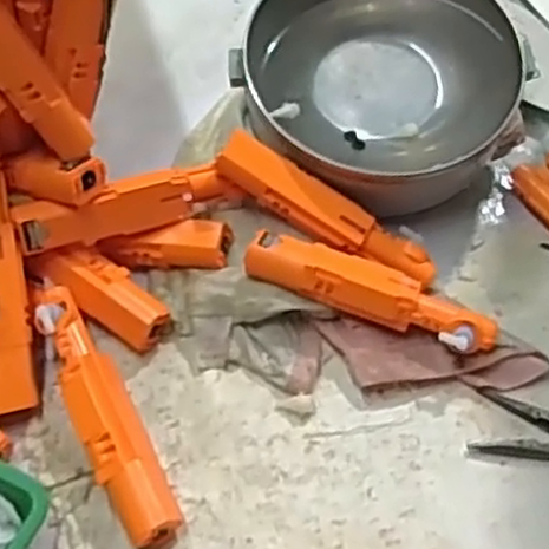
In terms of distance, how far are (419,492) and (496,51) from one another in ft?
0.731

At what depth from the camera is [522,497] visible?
383mm

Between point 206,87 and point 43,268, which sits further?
point 206,87

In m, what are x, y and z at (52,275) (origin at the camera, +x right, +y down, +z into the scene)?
(-0.103, -0.001, 0.422)

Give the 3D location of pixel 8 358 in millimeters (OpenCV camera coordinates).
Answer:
(-114, 34, 398)

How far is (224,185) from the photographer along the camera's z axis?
430 mm

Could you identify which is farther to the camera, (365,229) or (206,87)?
(206,87)

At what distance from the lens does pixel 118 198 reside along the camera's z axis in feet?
1.356

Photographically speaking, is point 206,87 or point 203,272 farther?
point 206,87

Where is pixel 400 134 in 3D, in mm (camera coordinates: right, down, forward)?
(67, -74, 451)

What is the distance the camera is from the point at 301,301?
411mm

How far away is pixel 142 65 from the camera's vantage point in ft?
1.753

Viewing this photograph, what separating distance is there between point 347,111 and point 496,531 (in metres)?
0.217

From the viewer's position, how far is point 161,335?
0.429 m

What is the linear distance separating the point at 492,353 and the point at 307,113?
6.13 inches

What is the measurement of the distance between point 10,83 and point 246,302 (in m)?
0.144

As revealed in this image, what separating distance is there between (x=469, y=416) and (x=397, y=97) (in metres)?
0.172

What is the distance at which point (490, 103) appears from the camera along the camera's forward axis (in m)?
0.437

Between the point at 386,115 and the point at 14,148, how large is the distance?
0.189m

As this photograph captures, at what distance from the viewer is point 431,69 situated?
0.465m

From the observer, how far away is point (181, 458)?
39.9 centimetres

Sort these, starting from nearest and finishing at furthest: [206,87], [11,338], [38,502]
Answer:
[38,502] → [11,338] → [206,87]

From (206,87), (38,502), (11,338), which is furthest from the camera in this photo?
(206,87)
